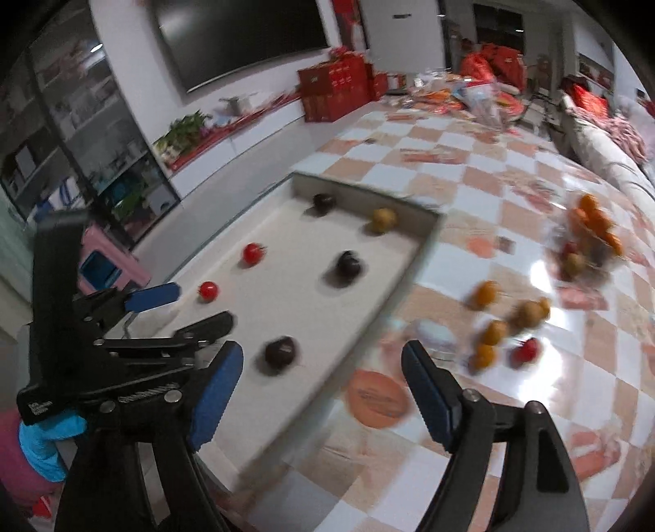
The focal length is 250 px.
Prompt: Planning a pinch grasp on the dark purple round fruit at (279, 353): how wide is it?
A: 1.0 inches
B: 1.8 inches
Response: A

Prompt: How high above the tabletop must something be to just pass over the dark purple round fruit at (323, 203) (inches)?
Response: 0.8 inches

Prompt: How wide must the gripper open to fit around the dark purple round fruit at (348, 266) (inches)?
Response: 0.9 inches

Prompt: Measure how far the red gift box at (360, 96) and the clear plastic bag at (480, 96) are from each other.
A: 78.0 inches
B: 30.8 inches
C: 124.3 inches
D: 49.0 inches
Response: A

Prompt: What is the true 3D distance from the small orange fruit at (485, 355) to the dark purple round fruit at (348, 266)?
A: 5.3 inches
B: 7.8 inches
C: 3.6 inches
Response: A

